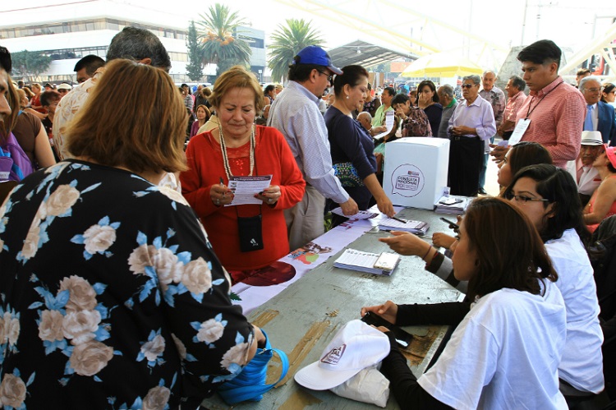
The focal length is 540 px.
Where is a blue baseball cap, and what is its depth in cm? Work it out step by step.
Position in the image: (317, 58)
Edges: (300, 51), (342, 71)
Apparent size = √((342 - 300)² + (71 - 51)²) = 47 px
Real size ≈ 22.0 cm
Depth = focal length · real size / apparent size = 540 · 22.0 / 47 = 252.8 cm
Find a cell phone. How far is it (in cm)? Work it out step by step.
Position in the image: (392, 327)
Edges: (365, 314), (410, 341)
Apparent size = √((410 - 365)² + (341 - 314)²) = 52 px
Real size ≈ 15.9 cm
Depth = focal length · real size / apparent size = 540 · 15.9 / 52 = 165.1 cm
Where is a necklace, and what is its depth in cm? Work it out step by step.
Position in the image: (227, 158)
Edges: (229, 179), (253, 125)
Apparent size = √((253 - 229)² + (179 - 125)²) = 59 px
Real size ≈ 24.1 cm
Depth = focal length · real size / apparent size = 540 · 24.1 / 59 = 220.6 cm
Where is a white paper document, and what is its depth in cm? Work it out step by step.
Position in the image: (368, 261)
Edges: (336, 260), (397, 263)
Apparent size = √((397 - 336)² + (263 - 260)²) = 61 px
Real size ≈ 23.8 cm
Depth = focal length · real size / apparent size = 540 · 23.8 / 61 = 210.7 cm
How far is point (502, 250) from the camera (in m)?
1.438
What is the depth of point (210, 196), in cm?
208.5
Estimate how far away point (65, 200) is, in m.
1.161
